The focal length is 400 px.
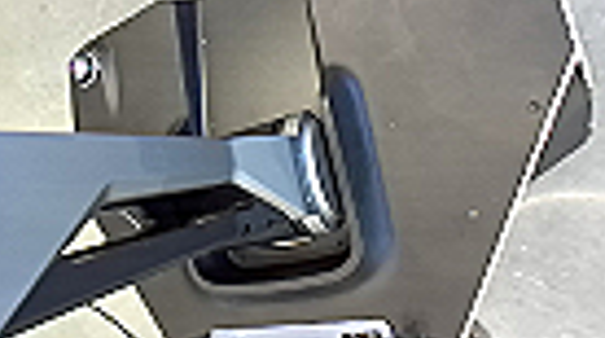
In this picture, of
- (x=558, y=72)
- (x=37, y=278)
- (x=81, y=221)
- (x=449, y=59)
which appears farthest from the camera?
(x=449, y=59)

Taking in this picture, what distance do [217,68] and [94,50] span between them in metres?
0.202

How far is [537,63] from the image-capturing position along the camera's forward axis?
1.178ft

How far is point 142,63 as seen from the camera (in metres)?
0.558

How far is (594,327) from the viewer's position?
0.610 metres

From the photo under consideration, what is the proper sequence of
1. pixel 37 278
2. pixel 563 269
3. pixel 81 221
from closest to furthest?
pixel 37 278
pixel 81 221
pixel 563 269

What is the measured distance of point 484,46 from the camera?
378 mm

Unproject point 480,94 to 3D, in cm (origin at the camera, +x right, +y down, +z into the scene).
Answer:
(16.4, -6.9, 37.6)

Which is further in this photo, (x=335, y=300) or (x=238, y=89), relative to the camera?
(x=238, y=89)

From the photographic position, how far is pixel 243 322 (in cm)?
45.9

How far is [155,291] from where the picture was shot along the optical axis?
518 millimetres

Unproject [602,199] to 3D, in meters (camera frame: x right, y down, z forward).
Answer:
(0.437, 0.045, 0.598)

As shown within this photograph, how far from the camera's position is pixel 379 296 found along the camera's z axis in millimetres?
391

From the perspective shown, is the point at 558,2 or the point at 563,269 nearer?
the point at 558,2

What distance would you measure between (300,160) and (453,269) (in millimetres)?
174

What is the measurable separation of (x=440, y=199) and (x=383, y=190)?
5.3 cm

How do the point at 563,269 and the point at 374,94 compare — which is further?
the point at 563,269

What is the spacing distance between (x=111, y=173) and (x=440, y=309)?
313mm

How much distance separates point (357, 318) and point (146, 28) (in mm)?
477

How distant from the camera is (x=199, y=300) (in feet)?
1.598

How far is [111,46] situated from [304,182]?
42.8cm

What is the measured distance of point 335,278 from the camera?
382mm

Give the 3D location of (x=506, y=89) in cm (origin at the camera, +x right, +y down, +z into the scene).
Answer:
(18.4, -7.2, 36.7)
